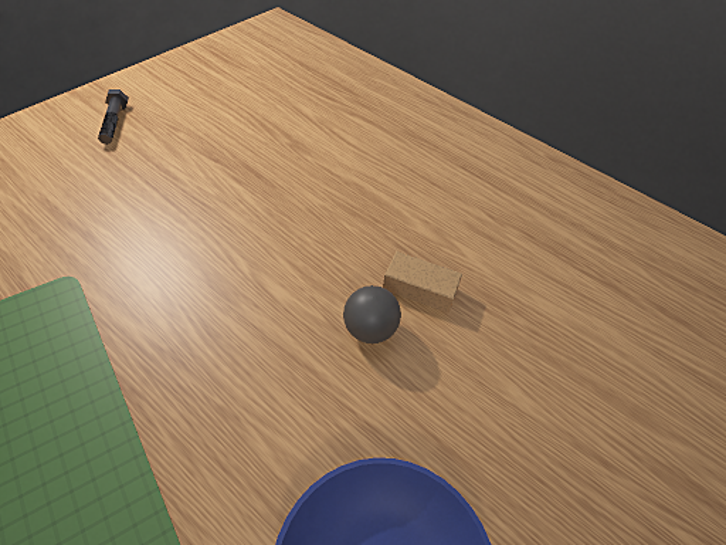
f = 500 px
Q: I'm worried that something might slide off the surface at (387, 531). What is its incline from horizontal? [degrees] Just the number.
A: 0
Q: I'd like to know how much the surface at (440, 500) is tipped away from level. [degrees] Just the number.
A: 54
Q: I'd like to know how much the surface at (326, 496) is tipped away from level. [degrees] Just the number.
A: 54
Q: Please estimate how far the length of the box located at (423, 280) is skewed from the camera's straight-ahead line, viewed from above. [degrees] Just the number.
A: 72
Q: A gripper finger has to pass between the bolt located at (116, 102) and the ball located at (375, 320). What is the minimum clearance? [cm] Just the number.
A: 28.5
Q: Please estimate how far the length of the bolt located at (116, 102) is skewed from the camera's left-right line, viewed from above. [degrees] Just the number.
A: 83
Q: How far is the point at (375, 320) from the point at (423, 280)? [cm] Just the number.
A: 6.1
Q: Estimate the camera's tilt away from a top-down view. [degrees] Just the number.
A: 39
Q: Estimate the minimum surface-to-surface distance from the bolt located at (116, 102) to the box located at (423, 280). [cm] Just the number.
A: 28.8
